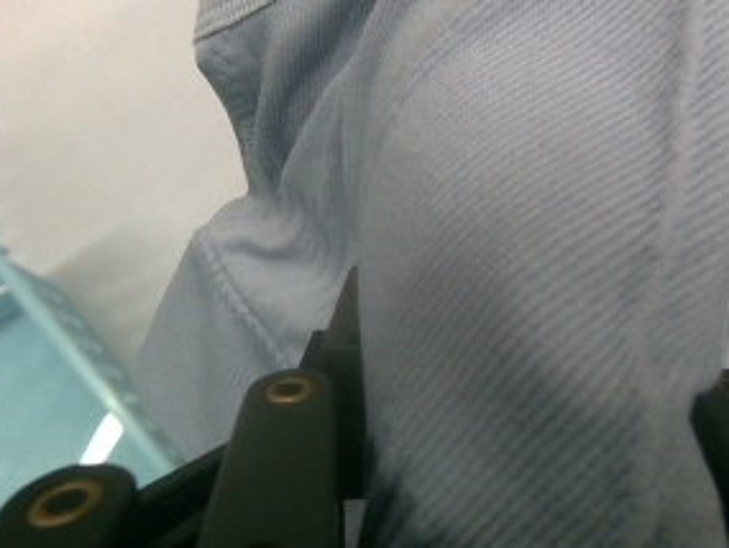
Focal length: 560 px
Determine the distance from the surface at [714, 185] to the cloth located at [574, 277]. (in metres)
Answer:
My estimate is 0.021 metres.
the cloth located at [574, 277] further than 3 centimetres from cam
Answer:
yes
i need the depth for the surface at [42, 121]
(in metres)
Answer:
Depth: 0.307 metres.
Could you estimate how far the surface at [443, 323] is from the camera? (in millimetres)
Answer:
The depth is 69 millimetres.
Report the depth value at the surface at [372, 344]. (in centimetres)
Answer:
Close to 7.9 centimetres.
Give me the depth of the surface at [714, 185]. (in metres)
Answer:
0.063 metres, roughly.
